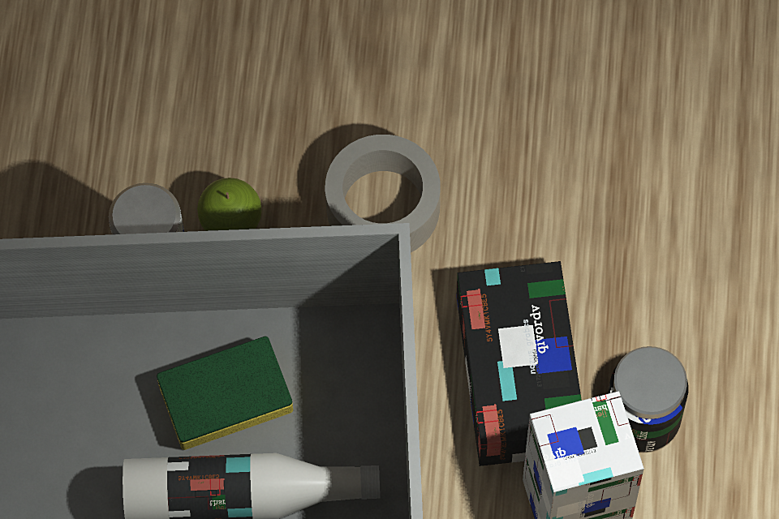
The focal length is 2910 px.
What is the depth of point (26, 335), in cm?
273.9
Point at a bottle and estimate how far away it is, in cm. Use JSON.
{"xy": [237, 486], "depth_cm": 261.7}
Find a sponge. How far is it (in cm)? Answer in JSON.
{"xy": [225, 392], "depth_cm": 268.5}
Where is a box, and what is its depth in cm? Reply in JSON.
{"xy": [514, 353], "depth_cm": 266.4}
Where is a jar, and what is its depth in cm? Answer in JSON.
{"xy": [652, 395], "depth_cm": 260.6}
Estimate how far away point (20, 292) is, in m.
2.69
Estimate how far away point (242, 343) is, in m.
2.73
